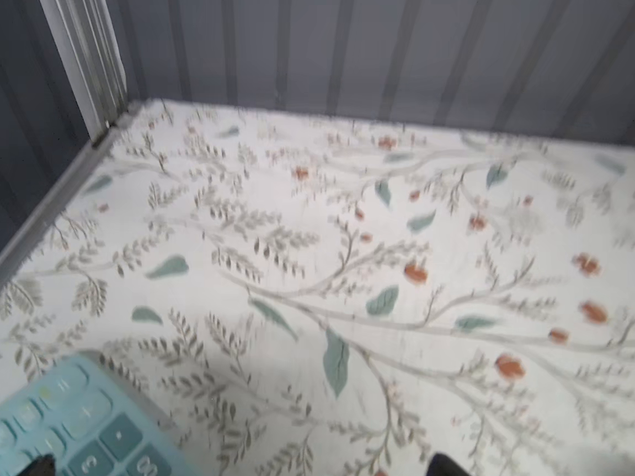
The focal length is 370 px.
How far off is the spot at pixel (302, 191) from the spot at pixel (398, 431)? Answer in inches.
7.3 inches

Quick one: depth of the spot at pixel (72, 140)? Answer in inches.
15.2 inches

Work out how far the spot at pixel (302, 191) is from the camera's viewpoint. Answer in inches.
12.6 inches

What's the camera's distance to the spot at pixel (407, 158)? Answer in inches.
14.3 inches

